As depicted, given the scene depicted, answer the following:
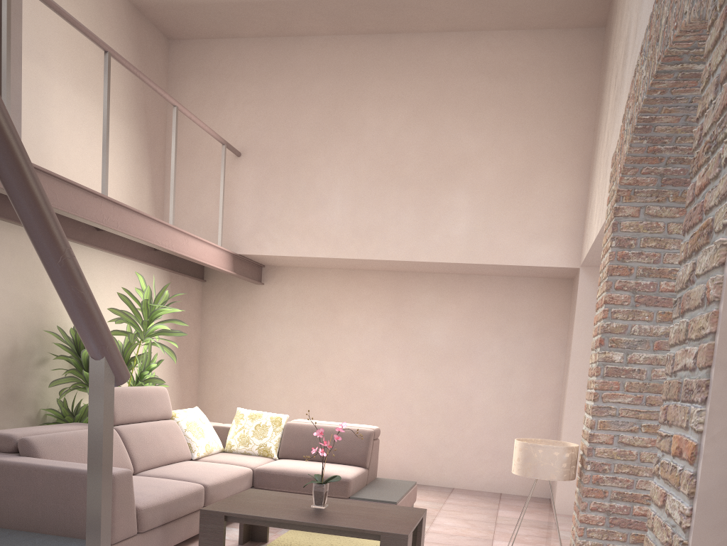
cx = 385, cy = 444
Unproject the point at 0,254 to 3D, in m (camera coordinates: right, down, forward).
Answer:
(-2.66, -1.32, 4.45)

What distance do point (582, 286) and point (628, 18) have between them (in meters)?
2.21

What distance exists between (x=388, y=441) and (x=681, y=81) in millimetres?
4730

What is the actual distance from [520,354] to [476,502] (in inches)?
64.4

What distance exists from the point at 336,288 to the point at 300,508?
3735 mm

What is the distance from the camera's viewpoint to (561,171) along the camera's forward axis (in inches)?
226

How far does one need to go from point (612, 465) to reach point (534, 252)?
287 cm

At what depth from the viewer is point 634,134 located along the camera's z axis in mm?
3096

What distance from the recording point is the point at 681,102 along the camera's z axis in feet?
9.24

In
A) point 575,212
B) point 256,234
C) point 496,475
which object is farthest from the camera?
point 496,475

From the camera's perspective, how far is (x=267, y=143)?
246 inches

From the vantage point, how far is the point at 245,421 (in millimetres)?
5615

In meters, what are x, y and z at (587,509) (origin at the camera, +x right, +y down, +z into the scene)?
(1.17, 0.37, 3.72)

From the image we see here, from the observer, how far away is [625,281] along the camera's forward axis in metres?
3.55

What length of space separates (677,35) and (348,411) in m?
5.13

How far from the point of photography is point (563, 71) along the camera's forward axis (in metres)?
5.65

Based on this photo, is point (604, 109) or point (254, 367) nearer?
point (604, 109)

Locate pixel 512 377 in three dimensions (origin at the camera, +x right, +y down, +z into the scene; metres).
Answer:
(1.31, -0.70, 6.66)

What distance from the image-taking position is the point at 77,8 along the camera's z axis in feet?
16.7

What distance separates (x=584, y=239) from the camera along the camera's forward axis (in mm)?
5519

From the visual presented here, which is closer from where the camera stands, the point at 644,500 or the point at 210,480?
the point at 644,500

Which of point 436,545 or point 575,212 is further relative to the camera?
point 575,212

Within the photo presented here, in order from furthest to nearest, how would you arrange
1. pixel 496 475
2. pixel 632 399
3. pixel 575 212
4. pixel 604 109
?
pixel 496 475
pixel 575 212
pixel 604 109
pixel 632 399
